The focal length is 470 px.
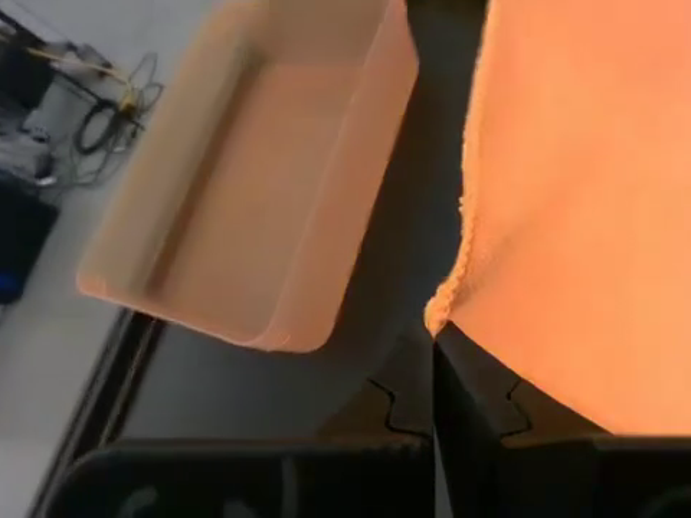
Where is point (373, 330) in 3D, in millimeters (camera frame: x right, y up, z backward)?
(18, -44, -287)

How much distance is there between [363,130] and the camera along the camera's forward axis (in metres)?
0.29

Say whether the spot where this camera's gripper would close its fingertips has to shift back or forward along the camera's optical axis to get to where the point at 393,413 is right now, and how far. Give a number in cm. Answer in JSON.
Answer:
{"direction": "back", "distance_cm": 4.5}

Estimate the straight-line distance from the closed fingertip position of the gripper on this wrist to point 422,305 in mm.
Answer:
171

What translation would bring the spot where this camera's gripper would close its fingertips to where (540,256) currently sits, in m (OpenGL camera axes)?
(0.081, 0.021, -0.126)

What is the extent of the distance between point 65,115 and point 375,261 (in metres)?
2.81

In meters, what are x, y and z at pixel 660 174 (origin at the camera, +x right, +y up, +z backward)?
(0.160, 0.043, -0.222)

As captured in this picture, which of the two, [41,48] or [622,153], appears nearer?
[622,153]

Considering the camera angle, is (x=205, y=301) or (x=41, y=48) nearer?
(x=205, y=301)

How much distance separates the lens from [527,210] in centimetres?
24.1

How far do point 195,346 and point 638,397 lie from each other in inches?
11.49

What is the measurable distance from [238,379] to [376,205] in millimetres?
152

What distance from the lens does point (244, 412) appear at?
1.026 ft

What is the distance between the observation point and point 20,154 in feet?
8.44

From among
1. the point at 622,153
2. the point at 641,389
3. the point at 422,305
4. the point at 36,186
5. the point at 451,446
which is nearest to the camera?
the point at 451,446

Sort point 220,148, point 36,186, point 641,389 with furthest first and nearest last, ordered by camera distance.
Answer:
point 36,186 → point 220,148 → point 641,389

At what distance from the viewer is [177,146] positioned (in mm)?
393

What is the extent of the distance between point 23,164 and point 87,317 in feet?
3.66

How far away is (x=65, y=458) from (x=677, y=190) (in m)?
0.44

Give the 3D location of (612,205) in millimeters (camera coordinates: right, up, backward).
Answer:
(137, 28, -227)

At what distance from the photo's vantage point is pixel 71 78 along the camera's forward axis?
2.62 metres

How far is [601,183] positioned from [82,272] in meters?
0.34

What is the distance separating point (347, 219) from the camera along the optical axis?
0.29 m

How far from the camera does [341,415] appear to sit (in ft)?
0.21

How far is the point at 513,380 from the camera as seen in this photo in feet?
0.24

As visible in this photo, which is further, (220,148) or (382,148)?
(220,148)

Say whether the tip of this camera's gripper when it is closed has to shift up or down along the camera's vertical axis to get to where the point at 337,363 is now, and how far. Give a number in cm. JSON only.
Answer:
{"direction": "down", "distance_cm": 4.5}
